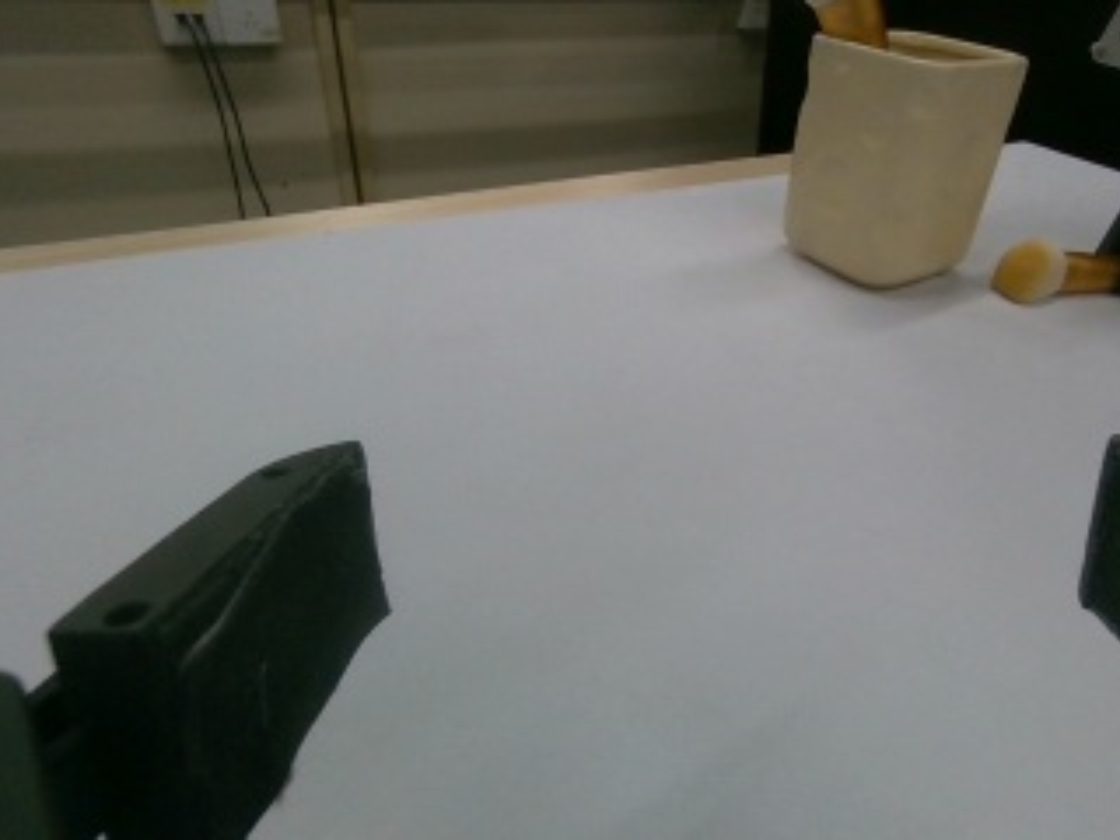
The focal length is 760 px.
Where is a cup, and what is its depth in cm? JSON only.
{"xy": [908, 106], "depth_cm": 33.1}
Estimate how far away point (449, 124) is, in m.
1.494
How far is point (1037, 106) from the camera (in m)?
1.066
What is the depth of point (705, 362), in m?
0.317
